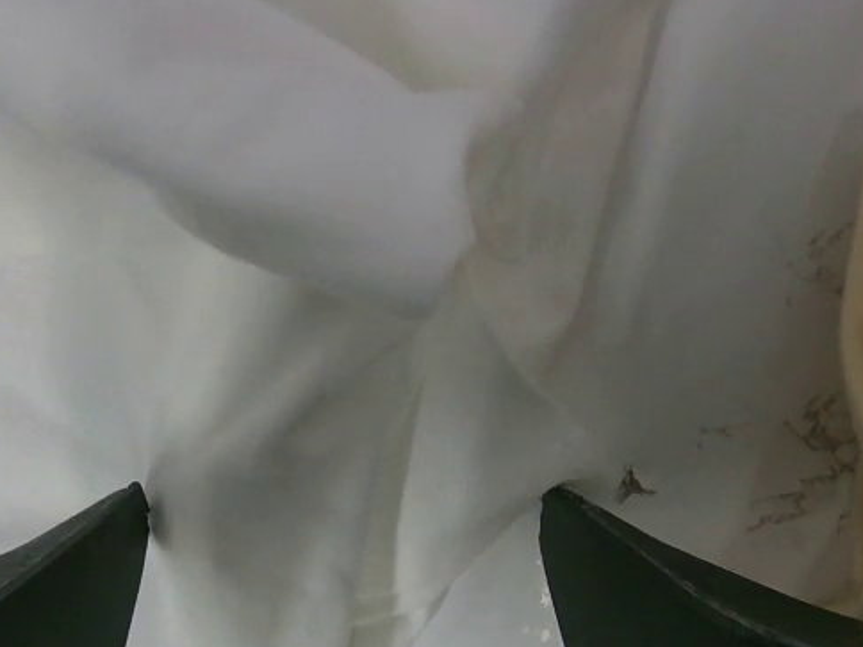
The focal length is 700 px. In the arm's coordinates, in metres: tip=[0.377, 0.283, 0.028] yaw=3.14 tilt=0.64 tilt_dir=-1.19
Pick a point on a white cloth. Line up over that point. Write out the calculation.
White cloth: at (601, 175)
Going straight down, the gripper lands at: (347, 499)
Error right in the picture ≈ 0.048 m
Error up in the picture ≈ 0.067 m
Picture right, in the arm's axes = (cos(yaw), sin(yaw)) = (cos(3.14), sin(3.14)) = (-1.000, 0.002)
Picture up, in the arm's axes = (-sin(yaw), cos(yaw)) = (-0.002, -1.000)
Move = error right · picture right + error up · picture up = 0.048 · (-1.000, 0.002) + 0.067 · (-0.002, -1.000) = (-0.048, -0.067) m
Goal = tip + move = (0.377, 0.283) + (-0.048, -0.067) = (0.329, 0.216) m
Distance to move = √((-0.048)² + (-0.067)²) = 0.082 m
Lined up before the move (within 0.02 m)? 0.082 ≥ 0.02, so no
